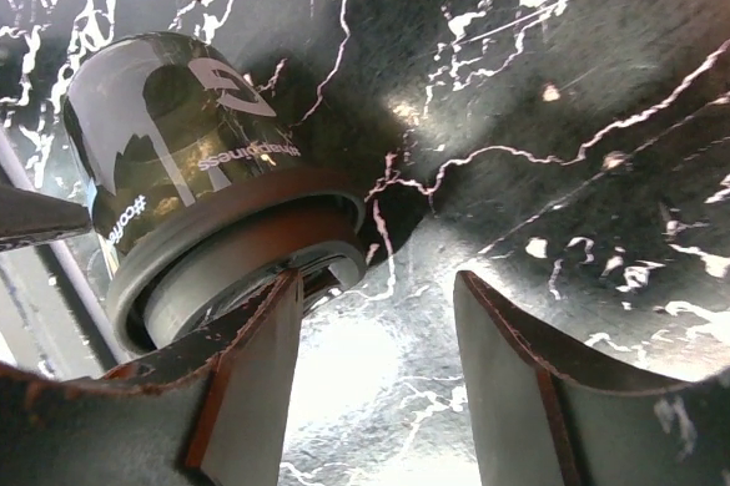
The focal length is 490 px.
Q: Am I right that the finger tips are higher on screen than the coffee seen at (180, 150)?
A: no
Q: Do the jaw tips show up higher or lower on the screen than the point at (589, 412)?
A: higher
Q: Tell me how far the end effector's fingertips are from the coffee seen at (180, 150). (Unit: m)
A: 0.070
